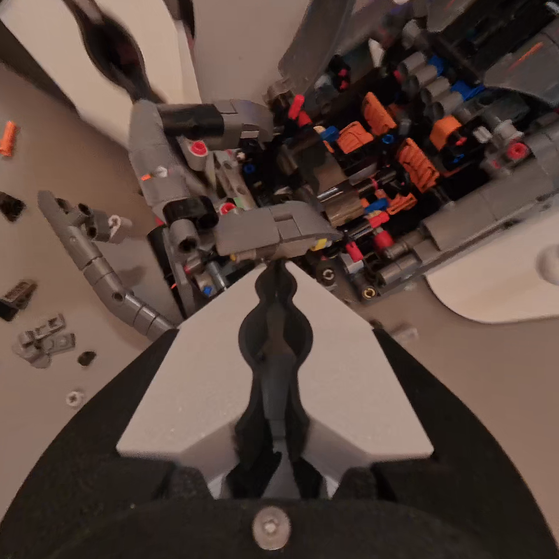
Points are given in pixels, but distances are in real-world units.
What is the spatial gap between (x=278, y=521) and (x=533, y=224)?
20.2cm

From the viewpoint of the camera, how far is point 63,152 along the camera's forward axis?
0.223m

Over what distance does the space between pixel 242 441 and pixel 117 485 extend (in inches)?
0.96

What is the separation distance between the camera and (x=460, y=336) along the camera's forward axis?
16.9cm

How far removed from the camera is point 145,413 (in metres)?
0.069

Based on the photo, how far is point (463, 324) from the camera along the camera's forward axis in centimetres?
17.1

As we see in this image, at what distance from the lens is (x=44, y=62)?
0.480ft

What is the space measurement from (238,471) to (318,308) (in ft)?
0.346

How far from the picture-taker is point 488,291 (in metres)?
0.173

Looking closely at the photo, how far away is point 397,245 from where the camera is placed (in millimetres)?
148

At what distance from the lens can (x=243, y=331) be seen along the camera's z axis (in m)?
0.094

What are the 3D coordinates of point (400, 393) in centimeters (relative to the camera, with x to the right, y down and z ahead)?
(2.8, 2.7, 7.5)

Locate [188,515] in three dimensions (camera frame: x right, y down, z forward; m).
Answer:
(-0.014, 0.036, 0.048)

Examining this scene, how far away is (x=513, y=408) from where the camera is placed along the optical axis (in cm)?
15.7

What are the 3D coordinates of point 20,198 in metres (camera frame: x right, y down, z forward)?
(-0.166, -0.050, 0.215)
